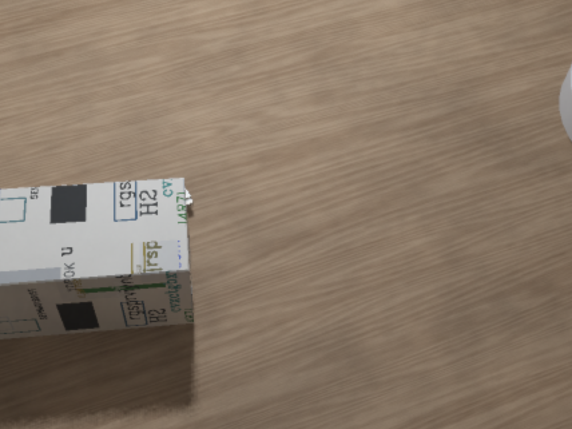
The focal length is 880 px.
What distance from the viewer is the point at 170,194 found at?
1.667 ft

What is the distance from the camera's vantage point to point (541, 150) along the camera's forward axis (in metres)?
0.623

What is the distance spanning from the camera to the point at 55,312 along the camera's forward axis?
0.506 meters

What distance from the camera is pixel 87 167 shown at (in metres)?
0.597

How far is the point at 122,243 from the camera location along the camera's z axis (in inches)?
19.27

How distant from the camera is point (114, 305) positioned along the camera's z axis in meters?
0.507

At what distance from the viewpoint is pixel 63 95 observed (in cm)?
62.9
